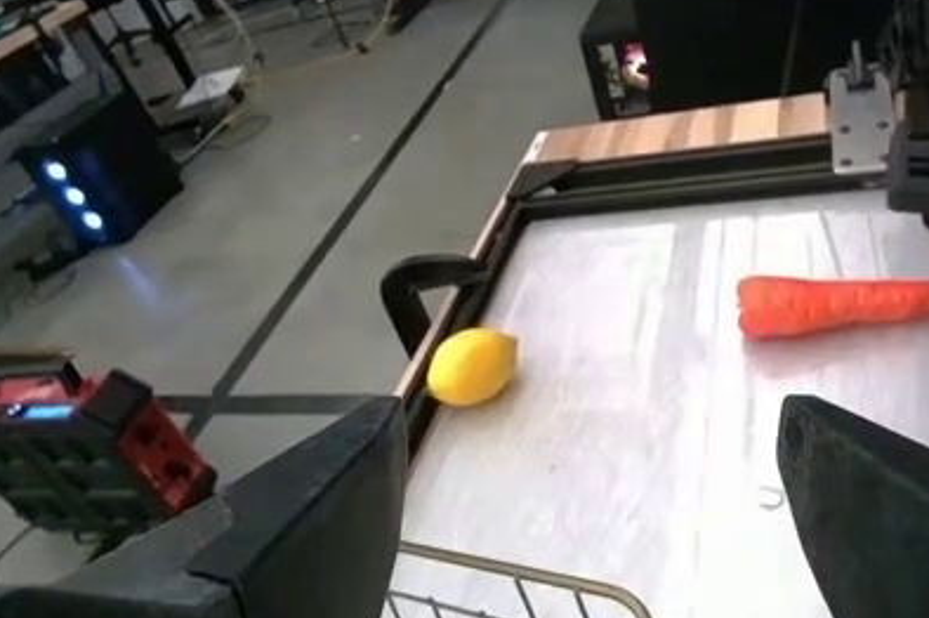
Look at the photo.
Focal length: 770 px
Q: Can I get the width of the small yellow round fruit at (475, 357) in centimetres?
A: 6.0 centimetres
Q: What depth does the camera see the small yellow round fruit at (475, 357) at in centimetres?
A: 53.8 centimetres
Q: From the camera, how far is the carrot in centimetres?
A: 50.0 centimetres
